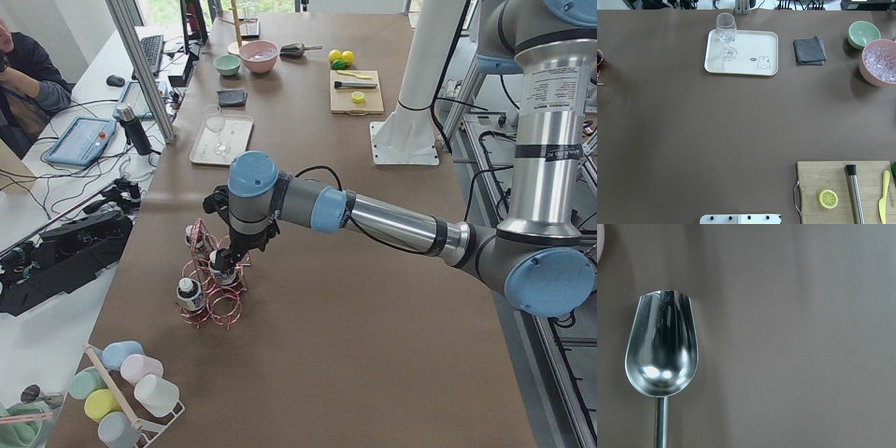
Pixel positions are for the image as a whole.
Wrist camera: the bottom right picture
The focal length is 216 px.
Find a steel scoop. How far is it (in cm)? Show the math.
Position in the image: (663, 350)
Edge pixels: (624, 361), (694, 375)
Size in the image = sqrt((694 - 624)**2 + (375 - 361)**2) = 71 px
Real size ~ 9.7 cm
Distance = focal length * real size / size in the image = 216 * 9.7 / 71 = 29.5 cm
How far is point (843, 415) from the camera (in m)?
0.34
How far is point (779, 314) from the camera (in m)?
0.33
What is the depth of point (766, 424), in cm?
34.3
